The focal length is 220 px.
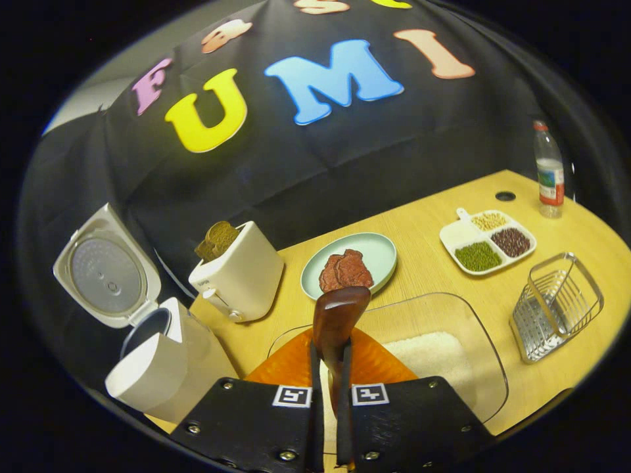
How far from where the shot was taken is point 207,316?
0.545 m

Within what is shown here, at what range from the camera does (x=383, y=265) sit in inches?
15.20

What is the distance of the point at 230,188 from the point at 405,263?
0.594 m

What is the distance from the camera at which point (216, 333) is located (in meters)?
0.447

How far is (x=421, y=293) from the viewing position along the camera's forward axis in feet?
0.959

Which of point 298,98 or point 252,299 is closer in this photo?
point 252,299

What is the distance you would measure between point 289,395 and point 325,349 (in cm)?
4.4

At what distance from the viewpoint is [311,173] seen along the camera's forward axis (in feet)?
1.988

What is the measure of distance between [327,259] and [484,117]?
26.93 inches

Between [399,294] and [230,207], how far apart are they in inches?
24.45

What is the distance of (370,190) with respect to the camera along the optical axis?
0.607 meters

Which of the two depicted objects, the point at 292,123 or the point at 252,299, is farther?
the point at 292,123

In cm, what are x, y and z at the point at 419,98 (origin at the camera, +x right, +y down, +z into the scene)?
(28.1, -44.7, 41.8)

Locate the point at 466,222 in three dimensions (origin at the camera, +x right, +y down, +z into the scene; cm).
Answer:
(31.5, -3.6, 36.2)

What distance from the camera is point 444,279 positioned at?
0.954 ft

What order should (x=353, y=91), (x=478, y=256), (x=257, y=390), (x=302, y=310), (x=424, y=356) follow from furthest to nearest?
(x=353, y=91) > (x=302, y=310) > (x=478, y=256) > (x=424, y=356) > (x=257, y=390)

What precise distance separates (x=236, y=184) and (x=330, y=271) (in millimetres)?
461

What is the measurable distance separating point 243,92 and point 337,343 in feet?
2.401

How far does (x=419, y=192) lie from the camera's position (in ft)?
1.899

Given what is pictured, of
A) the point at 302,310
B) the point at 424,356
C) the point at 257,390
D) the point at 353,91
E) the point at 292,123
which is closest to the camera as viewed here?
the point at 257,390

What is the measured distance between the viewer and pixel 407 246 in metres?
0.413

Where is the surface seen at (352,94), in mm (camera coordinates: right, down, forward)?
(95, -451, 457)

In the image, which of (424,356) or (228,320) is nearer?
(424,356)
